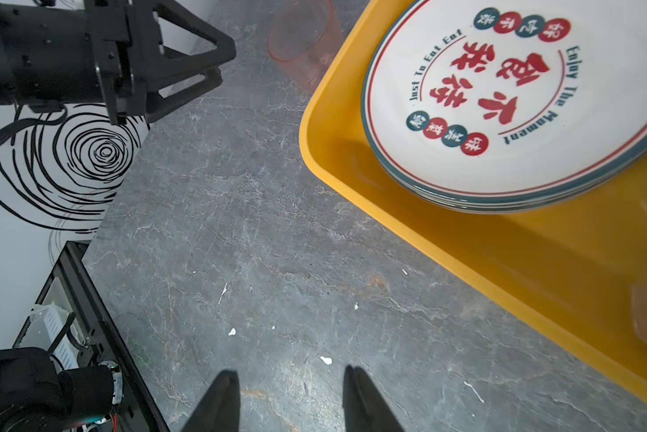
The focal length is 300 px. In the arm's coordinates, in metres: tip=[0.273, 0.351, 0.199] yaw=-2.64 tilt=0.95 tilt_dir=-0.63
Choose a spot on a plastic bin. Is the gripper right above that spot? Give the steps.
Plastic bin: pixel (556, 261)
Where the gripper would land: (400, 350)
Gap right in the image: about 0.114 m
Gap up in the image: about 0.056 m
Image right, in the arm's axes = (cos(yaw), sin(yaw)) = (cos(-2.64), sin(-2.64)) = (-0.877, -0.481)
Image up, in the arm's axes = (-sin(yaw), cos(yaw)) = (0.481, -0.877)
Move = gap right * image right + gap up * image up = 0.114 * (-0.877, -0.481) + 0.056 * (0.481, -0.877) = (-0.073, -0.104) m
New position = tip + move = (0.273, 0.351) + (-0.073, -0.104) = (0.200, 0.247) m
Length of the move = sqrt((-0.073)^2 + (-0.104)^2) = 0.127 m
Lined up (within 0.02 m)? 0.127 >= 0.02, so no
